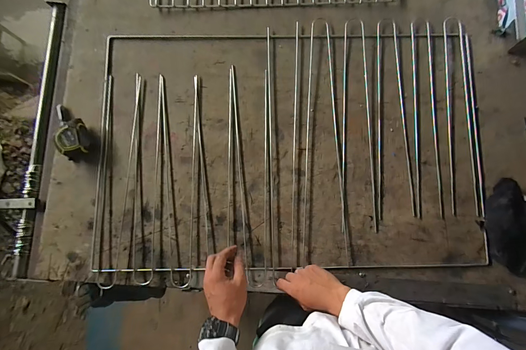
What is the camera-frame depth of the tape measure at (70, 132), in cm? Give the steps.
Opposite edges: (68, 109), (68, 159)
Physical span parallel to the image plane ≈ 11.2 cm
Span in the image = 159 - 109 = 50 px
Focal length ≈ 270 px
Depth = focal length × physical span / span in the image = 270 × 11.2 / 50 = 60.5 cm
